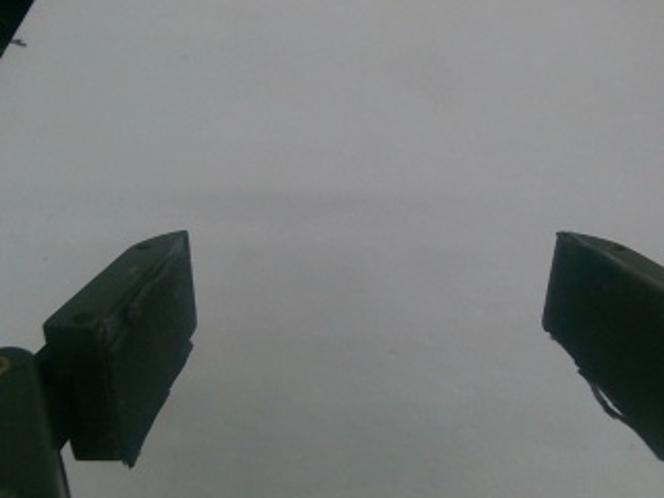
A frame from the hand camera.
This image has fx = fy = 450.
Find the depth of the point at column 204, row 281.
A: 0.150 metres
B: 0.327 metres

A

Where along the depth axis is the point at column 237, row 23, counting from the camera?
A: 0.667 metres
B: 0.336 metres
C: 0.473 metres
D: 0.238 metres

D

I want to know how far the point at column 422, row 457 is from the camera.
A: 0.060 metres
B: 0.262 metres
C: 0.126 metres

C

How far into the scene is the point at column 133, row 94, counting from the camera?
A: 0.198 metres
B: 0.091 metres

A

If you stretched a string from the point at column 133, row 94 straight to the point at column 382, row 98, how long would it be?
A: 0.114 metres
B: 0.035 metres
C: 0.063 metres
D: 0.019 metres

A

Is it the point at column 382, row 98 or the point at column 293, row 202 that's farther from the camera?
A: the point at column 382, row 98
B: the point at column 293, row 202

A

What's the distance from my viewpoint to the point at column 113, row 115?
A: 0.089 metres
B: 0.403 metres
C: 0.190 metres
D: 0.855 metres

C

